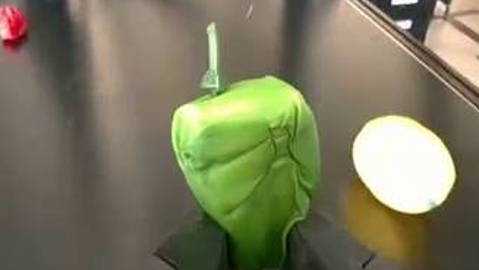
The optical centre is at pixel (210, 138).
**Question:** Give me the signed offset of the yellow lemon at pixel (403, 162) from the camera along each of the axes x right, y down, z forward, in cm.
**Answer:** (11.3, 1.4, 27.7)

